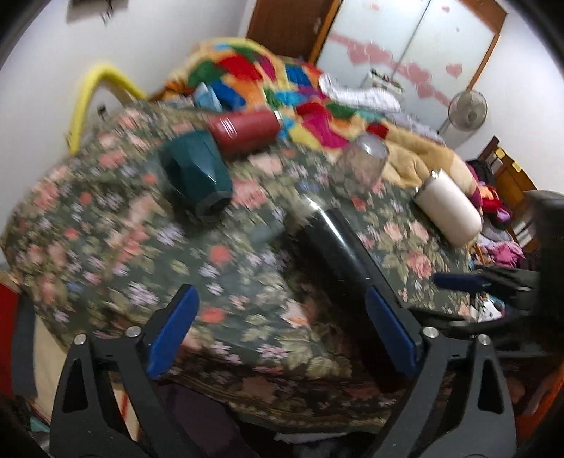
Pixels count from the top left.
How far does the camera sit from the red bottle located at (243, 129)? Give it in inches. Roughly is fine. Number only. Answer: 11
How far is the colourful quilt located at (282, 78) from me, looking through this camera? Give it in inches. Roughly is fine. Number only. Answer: 30
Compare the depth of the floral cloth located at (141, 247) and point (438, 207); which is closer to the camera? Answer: floral cloth located at (141, 247)
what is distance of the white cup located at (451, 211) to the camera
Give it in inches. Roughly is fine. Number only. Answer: 11
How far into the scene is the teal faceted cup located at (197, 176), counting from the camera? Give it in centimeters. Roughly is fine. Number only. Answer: 20
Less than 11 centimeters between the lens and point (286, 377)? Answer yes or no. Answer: No.
